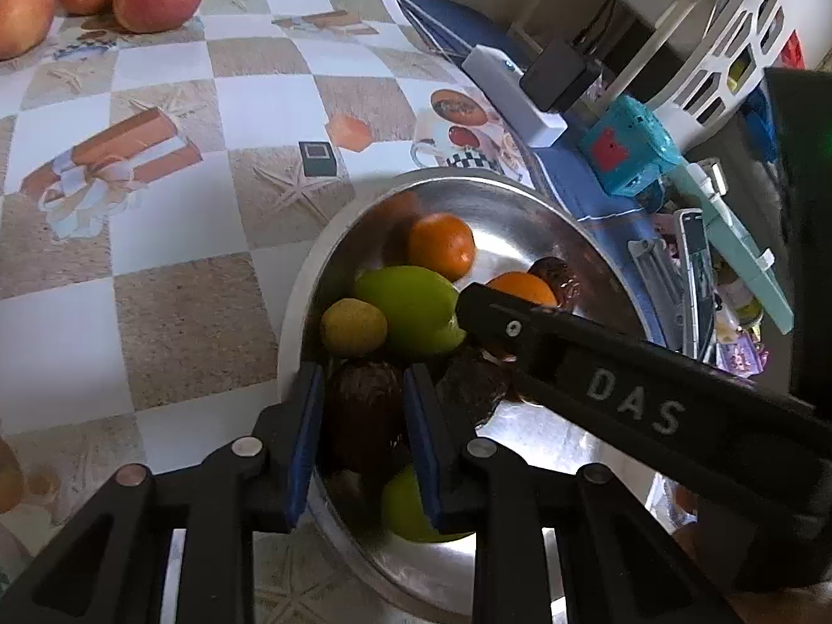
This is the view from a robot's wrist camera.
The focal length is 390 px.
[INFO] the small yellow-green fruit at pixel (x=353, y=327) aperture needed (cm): 2.5
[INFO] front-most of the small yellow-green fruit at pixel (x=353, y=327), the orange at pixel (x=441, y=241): small yellow-green fruit
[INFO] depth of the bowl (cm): 11.7
